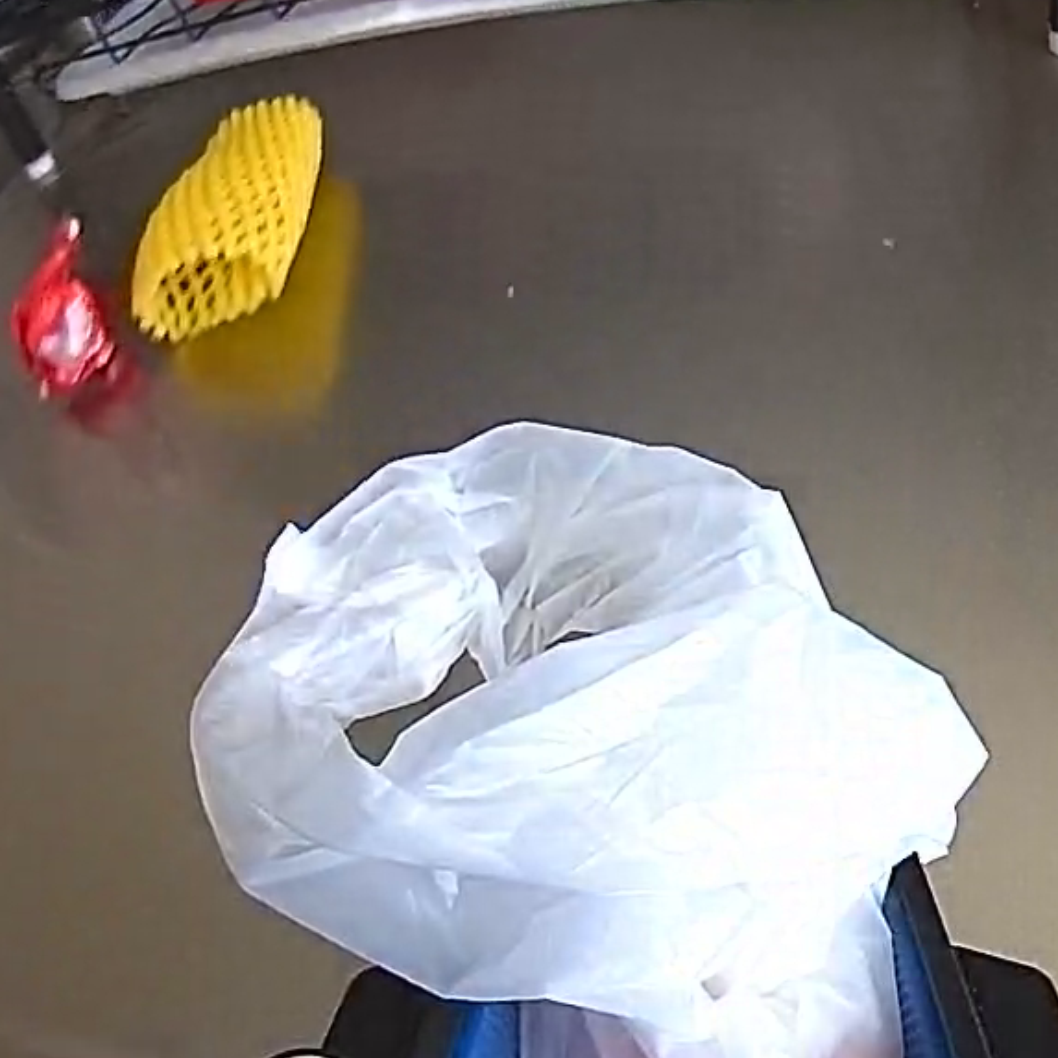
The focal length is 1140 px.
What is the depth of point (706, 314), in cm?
26.5
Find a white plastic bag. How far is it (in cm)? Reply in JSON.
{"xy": [654, 828], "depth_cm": 9.3}
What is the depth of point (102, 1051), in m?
0.180
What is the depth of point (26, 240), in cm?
36.6
